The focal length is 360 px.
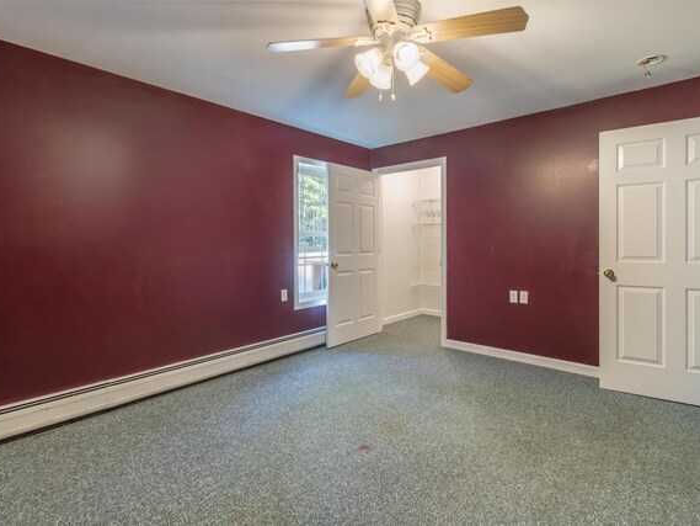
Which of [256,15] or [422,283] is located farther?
[422,283]

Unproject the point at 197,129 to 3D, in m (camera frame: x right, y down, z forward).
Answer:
(-1.27, -1.11, 3.05)

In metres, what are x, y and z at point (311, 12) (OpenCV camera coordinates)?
(-0.20, -1.30, 1.88)

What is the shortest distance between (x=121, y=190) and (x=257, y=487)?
7.24ft

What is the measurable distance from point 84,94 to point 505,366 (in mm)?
3960

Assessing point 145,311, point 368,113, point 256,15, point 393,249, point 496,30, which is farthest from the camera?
point 393,249

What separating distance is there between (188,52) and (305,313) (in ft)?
8.27

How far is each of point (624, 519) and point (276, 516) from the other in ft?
4.79

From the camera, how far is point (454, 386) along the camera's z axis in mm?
2868

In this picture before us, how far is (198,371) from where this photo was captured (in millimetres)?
3052

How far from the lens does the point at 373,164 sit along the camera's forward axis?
4615 millimetres

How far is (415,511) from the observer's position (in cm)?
154

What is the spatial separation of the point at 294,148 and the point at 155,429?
9.01 ft

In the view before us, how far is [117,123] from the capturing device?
2.62 m

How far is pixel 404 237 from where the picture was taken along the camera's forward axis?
17.9ft

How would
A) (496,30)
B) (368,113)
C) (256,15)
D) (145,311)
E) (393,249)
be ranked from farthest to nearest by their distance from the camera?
(393,249) → (368,113) → (145,311) → (256,15) → (496,30)

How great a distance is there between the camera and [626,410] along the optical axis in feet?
7.92

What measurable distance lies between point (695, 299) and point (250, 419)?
10.5 feet

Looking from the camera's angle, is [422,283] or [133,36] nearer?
[133,36]

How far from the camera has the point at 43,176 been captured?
2343 mm

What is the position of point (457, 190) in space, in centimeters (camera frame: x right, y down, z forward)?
(117, -79, 388)

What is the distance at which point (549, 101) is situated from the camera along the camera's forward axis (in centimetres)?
305

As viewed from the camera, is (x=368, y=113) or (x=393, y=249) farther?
(x=393, y=249)
